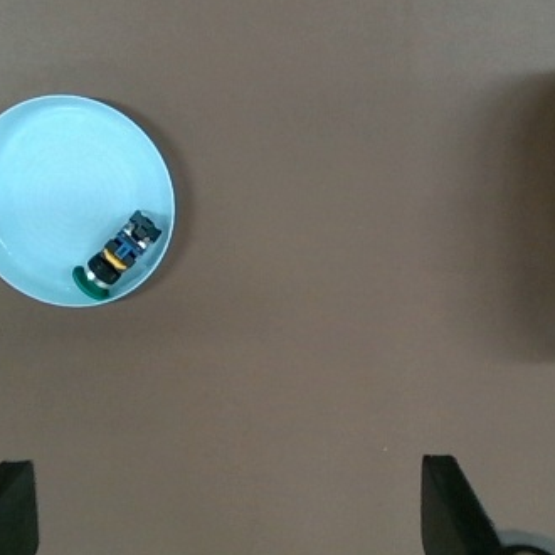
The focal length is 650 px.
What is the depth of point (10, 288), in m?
0.598
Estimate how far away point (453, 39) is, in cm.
53.1
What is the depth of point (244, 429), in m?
0.614
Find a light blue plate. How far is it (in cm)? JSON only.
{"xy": [61, 169], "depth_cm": 57.1}
